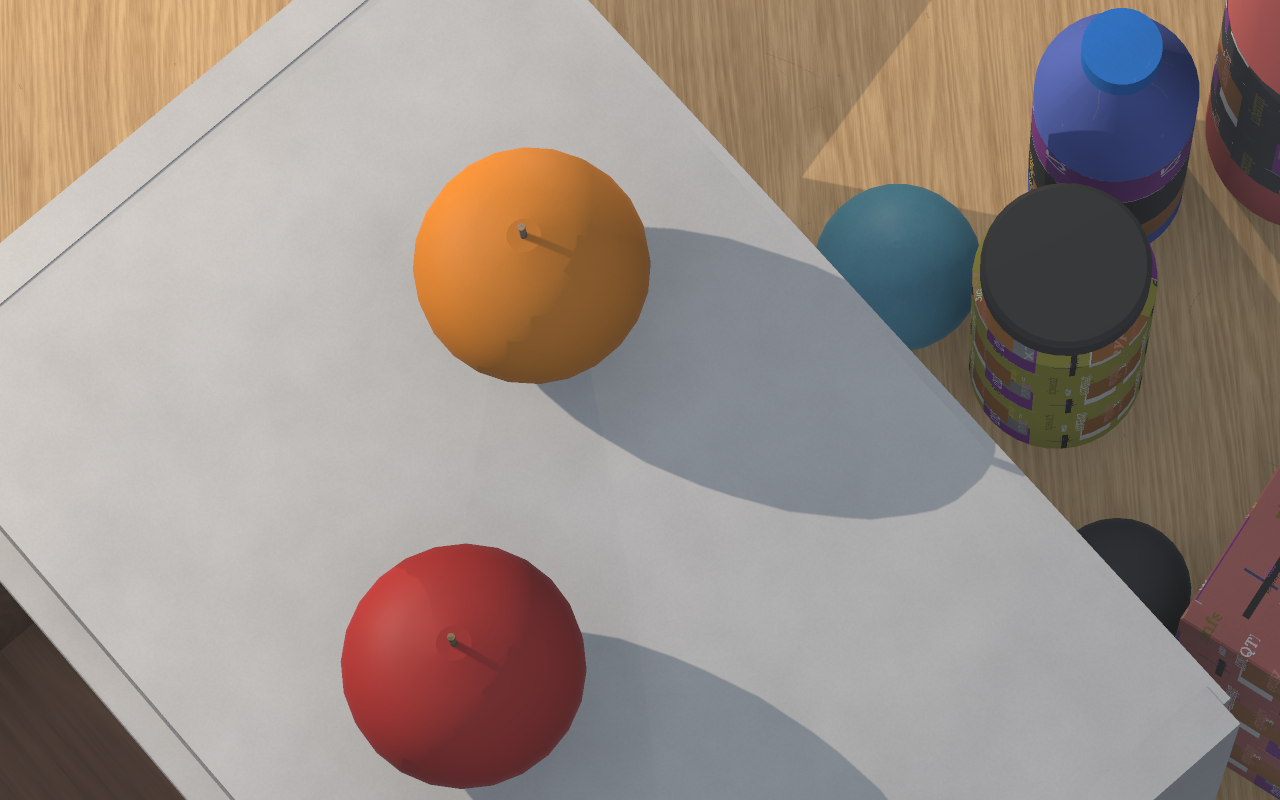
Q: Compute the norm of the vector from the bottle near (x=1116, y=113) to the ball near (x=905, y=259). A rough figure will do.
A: 0.1 metres
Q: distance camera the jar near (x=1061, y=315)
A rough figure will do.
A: 1.9 metres, roughly.
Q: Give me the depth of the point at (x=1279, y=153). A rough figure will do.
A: I'd say 1.9 metres.
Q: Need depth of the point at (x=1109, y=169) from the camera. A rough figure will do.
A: Roughly 1.9 metres from the viewpoint.
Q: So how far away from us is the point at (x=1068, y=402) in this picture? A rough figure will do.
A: Maybe 1.9 metres.
